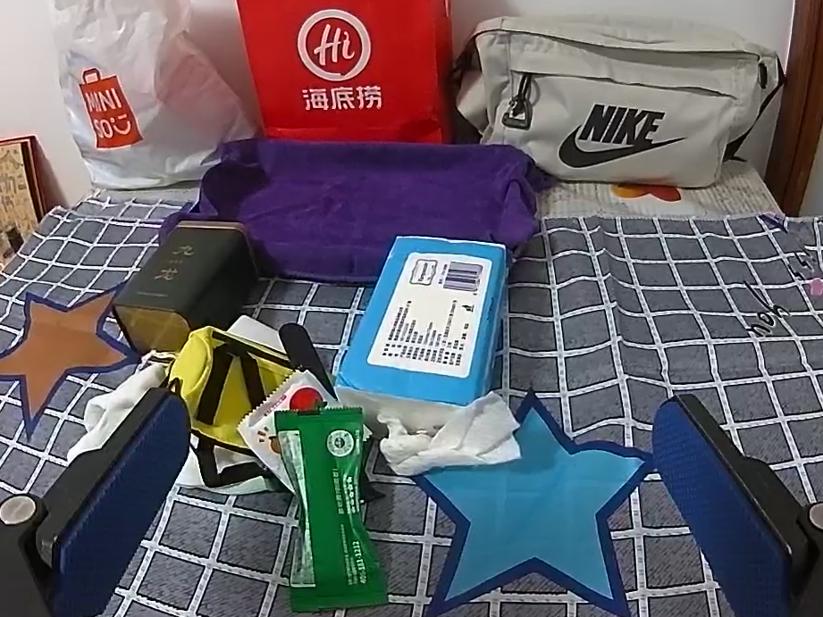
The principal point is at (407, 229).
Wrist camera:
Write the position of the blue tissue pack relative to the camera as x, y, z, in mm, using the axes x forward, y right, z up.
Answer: 352, 4, -64
